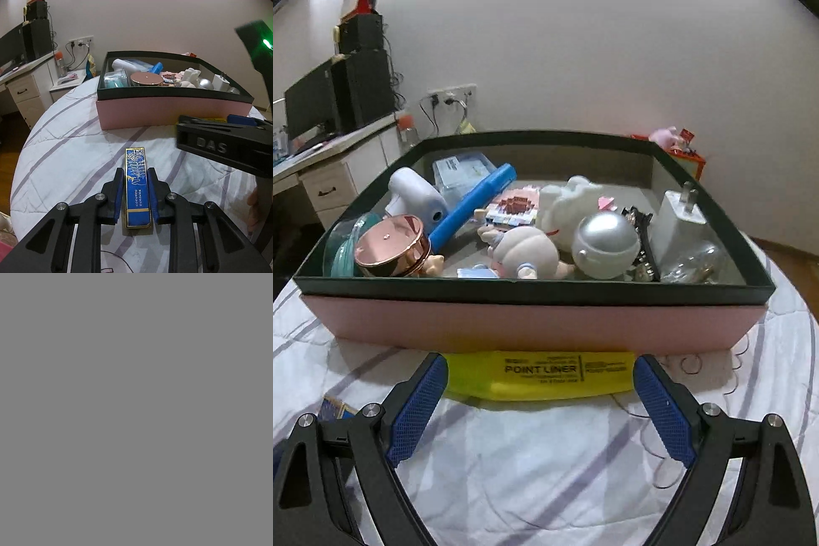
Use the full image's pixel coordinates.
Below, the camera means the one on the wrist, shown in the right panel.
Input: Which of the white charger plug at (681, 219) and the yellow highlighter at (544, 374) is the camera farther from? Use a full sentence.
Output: Comparing the white charger plug at (681, 219) with the yellow highlighter at (544, 374), the object at greater depth is the white charger plug.
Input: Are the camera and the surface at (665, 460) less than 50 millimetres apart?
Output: No.
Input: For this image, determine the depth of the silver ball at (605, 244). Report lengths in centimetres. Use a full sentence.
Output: The silver ball at (605, 244) appears at a camera distance of 14.6 centimetres.
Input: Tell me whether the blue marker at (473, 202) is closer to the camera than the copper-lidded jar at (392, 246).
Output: No.
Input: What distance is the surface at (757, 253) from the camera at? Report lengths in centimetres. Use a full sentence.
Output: The surface at (757, 253) has a depth from the camera of 20.7 centimetres.
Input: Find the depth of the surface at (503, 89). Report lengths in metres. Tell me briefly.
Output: The surface at (503, 89) is at a depth of 0.946 metres.
